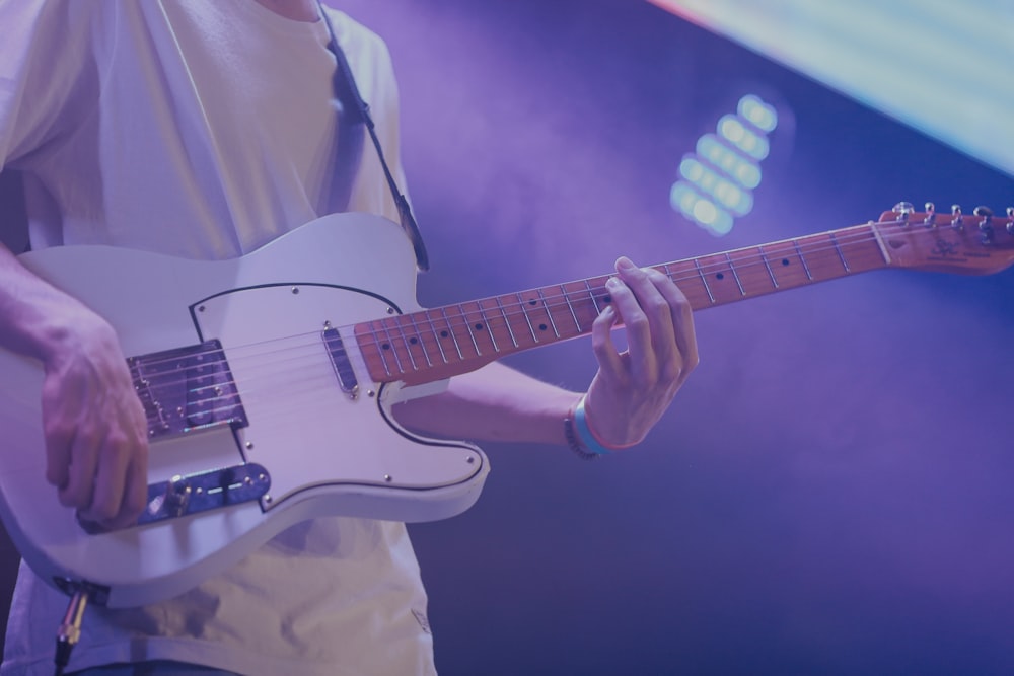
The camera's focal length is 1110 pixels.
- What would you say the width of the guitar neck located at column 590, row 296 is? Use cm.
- 4.5 centimetres
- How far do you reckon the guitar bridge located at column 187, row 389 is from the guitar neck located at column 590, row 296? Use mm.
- 380 millimetres
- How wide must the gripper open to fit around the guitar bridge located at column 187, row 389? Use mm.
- 87 millimetres
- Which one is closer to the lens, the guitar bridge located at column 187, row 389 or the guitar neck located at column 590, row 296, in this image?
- The guitar bridge
